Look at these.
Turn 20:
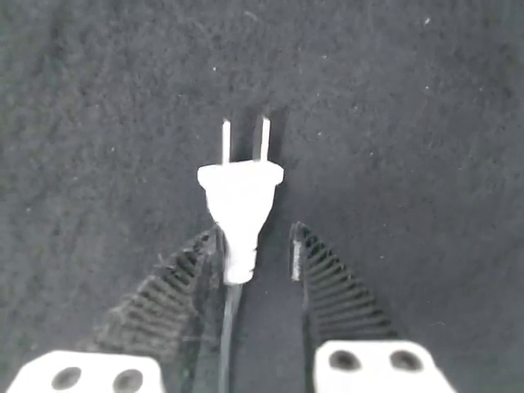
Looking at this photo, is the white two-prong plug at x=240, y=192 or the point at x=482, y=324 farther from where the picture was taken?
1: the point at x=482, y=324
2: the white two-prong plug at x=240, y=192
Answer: 1
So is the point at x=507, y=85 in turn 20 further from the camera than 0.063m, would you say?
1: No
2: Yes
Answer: 2
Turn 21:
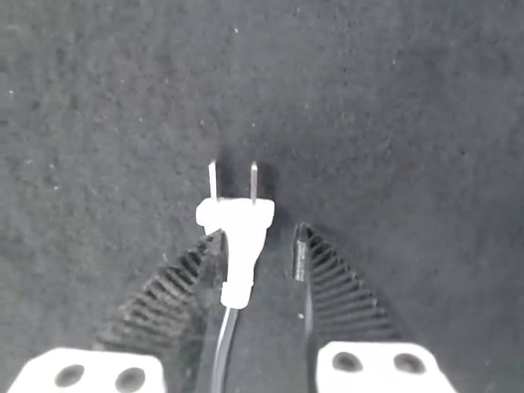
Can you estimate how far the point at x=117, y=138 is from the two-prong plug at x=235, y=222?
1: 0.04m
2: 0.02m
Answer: 1
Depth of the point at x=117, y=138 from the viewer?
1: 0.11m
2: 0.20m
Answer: 1
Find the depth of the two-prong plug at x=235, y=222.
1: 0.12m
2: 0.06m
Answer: 1
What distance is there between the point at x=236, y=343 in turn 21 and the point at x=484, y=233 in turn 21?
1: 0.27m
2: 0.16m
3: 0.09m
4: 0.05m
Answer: 3
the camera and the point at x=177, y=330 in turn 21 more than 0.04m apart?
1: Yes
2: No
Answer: 1
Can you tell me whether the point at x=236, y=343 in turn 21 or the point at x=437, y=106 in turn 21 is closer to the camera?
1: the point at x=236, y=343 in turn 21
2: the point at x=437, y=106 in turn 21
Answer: 2
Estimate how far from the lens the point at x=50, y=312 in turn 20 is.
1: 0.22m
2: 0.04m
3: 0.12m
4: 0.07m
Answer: 3
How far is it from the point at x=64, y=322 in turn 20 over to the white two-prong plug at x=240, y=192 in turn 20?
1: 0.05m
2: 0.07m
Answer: 2
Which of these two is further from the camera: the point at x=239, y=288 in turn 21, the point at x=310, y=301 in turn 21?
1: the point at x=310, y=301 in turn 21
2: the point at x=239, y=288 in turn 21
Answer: 2
